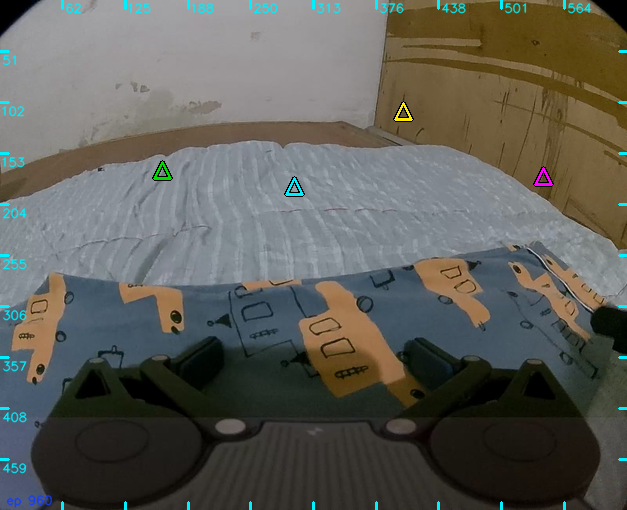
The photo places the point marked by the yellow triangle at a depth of 1.08m.
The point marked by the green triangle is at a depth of 0.37m.
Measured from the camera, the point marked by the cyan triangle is 0.32m away.
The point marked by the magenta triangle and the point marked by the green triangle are 0.85m apart.
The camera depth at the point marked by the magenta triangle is 0.56m.
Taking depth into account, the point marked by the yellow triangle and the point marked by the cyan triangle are 1.04m apart.
